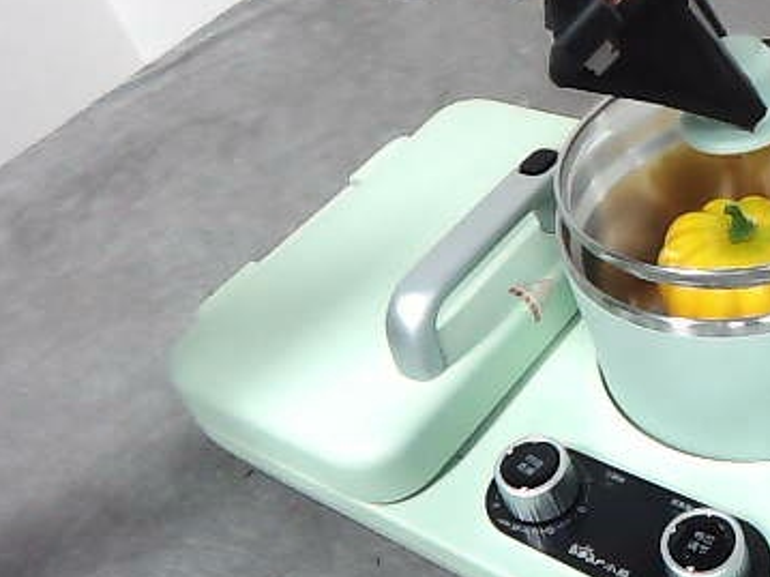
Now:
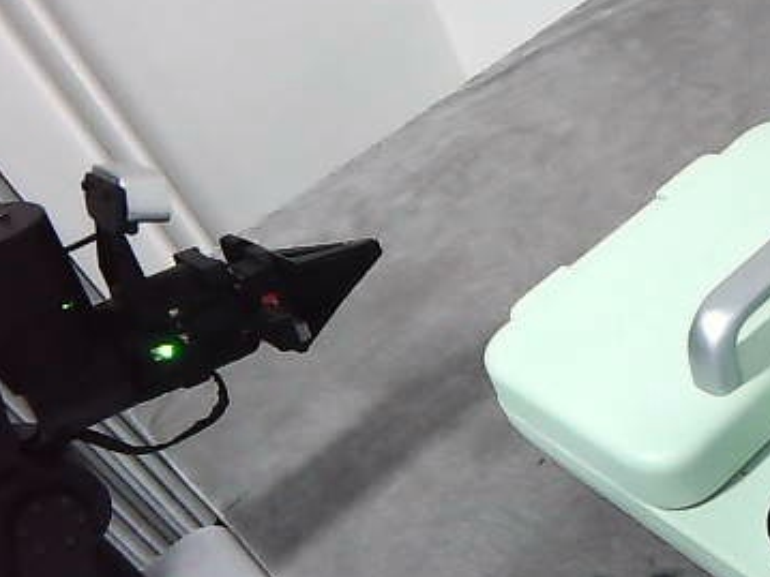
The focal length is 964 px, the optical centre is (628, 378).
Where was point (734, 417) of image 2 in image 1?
[442, 401]
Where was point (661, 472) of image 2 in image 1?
[371, 467]
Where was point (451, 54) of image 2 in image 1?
[124, 37]
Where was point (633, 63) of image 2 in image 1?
[323, 47]
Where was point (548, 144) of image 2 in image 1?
[234, 135]
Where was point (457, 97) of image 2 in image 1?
[127, 88]
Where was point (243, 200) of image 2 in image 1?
out of view
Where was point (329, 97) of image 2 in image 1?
out of view
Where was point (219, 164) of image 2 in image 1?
out of view
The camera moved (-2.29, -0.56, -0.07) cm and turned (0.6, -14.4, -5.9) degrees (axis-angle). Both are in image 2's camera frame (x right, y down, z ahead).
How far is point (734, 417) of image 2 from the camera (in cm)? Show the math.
Same point in image 1: (442, 401)
Lens distortion: small
Corrected for the turn = (442, 401) rotated by (-0.6, 14.4, 5.9) degrees = (684, 404)
Disparity in x = 684 − 734 = -50 px
Pixels from centre = 684 − 628 = 56 px
Depth = (focal length × move right − pixels from centre × move ahead) ÷ disparity = (964 × (-2.29) − 56 × (-0.07)) ÷ (-50) = (-2207.56 − (-3.92)) ÷ (-50) = -2203.64 ÷ (-50) = 44.1 cm
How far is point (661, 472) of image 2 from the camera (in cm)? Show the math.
Same point in image 1: (371, 467)
Lens distortion: small
Corrected for the turn = (371, 467) rotated by (-0.6, 14.4, 5.9) degrees = (611, 460)
Disparity in x = 611 − 661 = -50 px
Pixels from centre = 611 − 628 = -17 px
Depth = (focal length × move right − pixels from centre × move ahead) ÷ disparity = (964 × (-2.29) − (-17) × (-0.07)) ÷ (-50) = (-2207.56 − 1.19) ÷ (-50) = -2208.75 ÷ (-50) = 44.2 cm
